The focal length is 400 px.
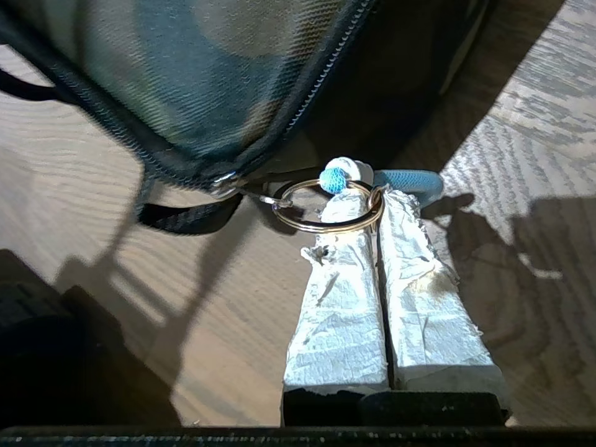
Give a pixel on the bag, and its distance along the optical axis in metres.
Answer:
(198, 81), 0.147 metres

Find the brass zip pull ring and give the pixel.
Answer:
(304, 223)

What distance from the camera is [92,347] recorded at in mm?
429

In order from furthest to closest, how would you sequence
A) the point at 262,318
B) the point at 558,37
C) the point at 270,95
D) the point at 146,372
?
1. the point at 146,372
2. the point at 262,318
3. the point at 558,37
4. the point at 270,95

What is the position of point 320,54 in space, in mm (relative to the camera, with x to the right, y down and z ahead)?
(7, -54, 129)

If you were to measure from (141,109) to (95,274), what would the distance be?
0.999ft

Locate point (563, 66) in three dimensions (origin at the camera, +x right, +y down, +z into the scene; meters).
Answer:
(0.163, -0.097, 0.231)

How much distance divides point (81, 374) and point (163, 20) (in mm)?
396

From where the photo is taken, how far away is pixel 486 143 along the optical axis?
25.4 cm

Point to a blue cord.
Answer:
[406,180]

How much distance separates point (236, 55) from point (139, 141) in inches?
2.24

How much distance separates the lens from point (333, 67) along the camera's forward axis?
0.135 metres

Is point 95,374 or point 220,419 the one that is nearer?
point 220,419

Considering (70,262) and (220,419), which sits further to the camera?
(70,262)

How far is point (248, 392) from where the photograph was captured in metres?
0.354

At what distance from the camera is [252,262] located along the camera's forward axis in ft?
1.111

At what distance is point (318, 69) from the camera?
132 millimetres

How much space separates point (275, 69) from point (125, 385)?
1.276ft

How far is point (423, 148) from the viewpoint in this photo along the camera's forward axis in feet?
0.891

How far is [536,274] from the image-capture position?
0.247 meters
